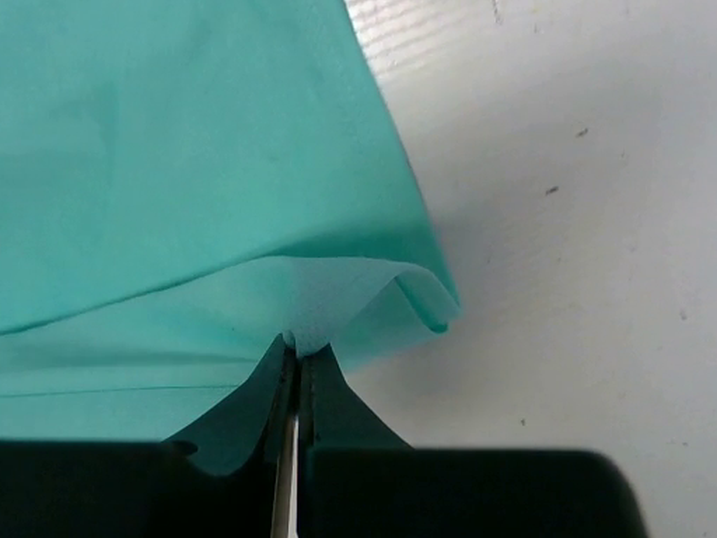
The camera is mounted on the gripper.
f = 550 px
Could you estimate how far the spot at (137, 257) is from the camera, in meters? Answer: 0.216 meters
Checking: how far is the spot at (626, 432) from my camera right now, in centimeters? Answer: 23.5 centimeters
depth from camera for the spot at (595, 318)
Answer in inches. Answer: 8.7 inches
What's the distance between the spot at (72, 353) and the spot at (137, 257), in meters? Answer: 0.055 meters
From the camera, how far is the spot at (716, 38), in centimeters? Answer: 19.1 centimeters
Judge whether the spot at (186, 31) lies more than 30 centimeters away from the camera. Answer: No
